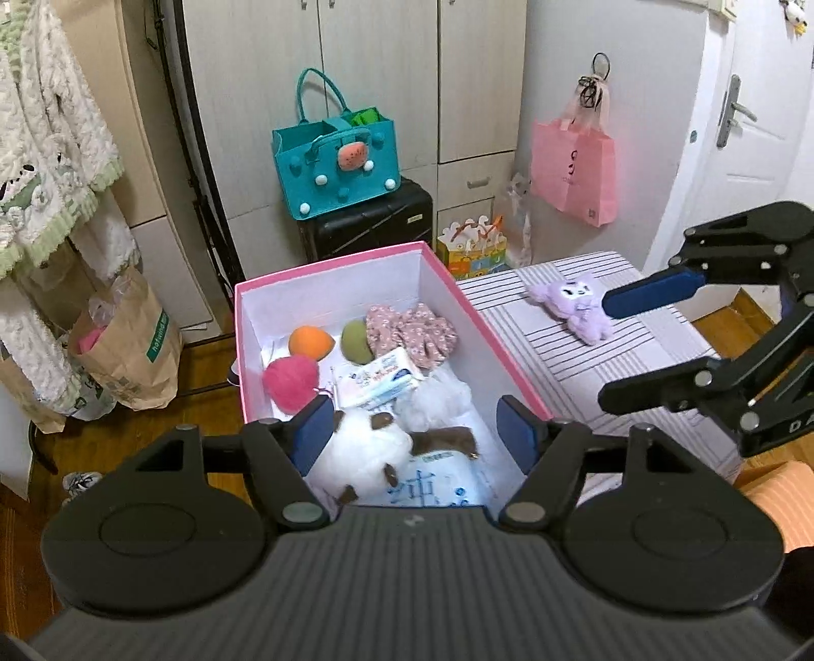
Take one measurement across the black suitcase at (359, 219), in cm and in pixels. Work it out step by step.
True size ~ 36.2 cm
Endpoints: (299, 229), (432, 208)
Size in pixels = sqrt((432 - 299)**2 + (229 - 208)**2) = 135 px
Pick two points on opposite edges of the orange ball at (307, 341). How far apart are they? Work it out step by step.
True size ~ 5.1 cm
Endpoints: (289, 337), (333, 348)
Size in pixels = sqrt((333 - 289)**2 + (348 - 337)**2) = 45 px
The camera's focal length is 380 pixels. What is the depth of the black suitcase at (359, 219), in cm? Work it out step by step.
Distance = focal length * true size / size in pixels = 380 * 36.2 / 135 = 101.9 cm
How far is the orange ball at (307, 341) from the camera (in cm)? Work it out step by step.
Distance = focal length * true size / size in pixels = 380 * 5.1 / 45 = 43.1 cm
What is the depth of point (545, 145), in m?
1.05
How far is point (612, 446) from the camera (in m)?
0.09
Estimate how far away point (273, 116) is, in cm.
84.4
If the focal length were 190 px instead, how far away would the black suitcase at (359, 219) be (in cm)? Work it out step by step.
Distance = focal length * true size / size in pixels = 190 * 36.2 / 135 = 50.9 cm
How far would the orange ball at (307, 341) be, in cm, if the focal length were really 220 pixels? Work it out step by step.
Distance = focal length * true size / size in pixels = 220 * 5.1 / 45 = 24.9 cm
